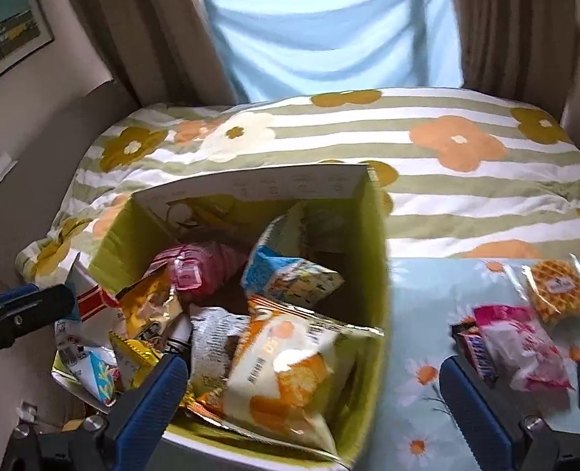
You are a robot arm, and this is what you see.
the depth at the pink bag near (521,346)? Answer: 19.8 cm
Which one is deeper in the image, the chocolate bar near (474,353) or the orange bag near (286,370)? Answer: the chocolate bar
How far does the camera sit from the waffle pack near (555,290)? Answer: 23.2 cm
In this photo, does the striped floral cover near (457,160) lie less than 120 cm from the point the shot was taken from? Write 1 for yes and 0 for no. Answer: 1
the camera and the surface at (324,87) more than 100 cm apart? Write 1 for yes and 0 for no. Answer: 1
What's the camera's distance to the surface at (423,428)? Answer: 21.3 cm
